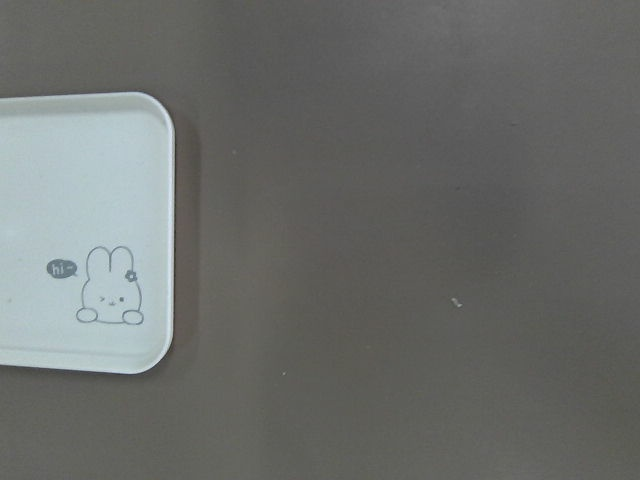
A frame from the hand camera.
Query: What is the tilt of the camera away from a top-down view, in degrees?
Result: ~10 deg
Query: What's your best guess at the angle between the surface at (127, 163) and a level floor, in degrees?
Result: ~1 deg
